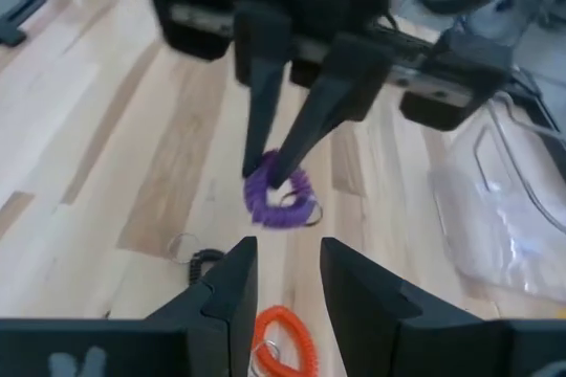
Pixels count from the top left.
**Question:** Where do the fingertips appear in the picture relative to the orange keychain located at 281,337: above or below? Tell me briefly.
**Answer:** In the picture, the fingertips are above the orange keychain located at 281,337.

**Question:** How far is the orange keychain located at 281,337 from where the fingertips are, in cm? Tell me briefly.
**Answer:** Close to 16.5 cm.

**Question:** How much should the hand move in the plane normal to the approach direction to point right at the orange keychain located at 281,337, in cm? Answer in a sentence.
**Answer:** It's 0.7 cm to the right and 13.2 cm down.

